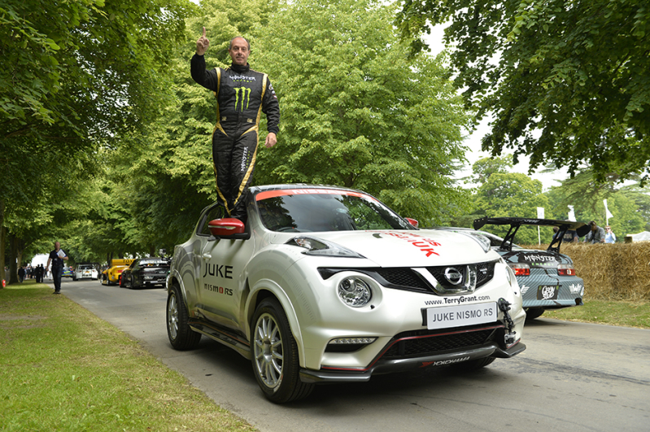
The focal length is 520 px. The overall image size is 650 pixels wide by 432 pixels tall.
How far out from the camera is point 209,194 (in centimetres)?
2367

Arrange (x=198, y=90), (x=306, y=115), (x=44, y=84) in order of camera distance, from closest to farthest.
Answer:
(x=44, y=84) → (x=306, y=115) → (x=198, y=90)

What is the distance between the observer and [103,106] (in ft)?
43.4

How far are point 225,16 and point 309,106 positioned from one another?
1030 cm

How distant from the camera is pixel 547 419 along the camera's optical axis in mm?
3543

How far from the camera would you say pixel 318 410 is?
12.8 ft

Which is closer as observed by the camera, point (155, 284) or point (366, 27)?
point (366, 27)

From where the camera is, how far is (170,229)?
90.7ft

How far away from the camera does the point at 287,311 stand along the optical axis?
150 inches

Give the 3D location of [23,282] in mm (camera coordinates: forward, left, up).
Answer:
(48750, 28433, -6301)

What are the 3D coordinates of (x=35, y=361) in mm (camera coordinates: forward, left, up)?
(5641, 3165, -1592)

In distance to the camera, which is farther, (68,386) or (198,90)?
(198,90)

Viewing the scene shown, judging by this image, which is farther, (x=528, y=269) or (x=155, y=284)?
(x=155, y=284)

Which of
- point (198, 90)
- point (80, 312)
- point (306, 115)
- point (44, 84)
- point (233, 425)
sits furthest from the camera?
point (198, 90)

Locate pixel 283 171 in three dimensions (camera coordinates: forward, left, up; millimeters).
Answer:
(19422, 1561, 1684)

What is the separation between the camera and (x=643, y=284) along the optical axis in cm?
1214

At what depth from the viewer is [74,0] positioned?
7805mm

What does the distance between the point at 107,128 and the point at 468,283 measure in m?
12.6

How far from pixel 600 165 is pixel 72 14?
1238 cm

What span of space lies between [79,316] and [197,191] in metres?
15.3

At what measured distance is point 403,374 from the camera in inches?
194

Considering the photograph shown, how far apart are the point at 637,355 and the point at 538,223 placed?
2225 millimetres

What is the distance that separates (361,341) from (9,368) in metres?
3.89
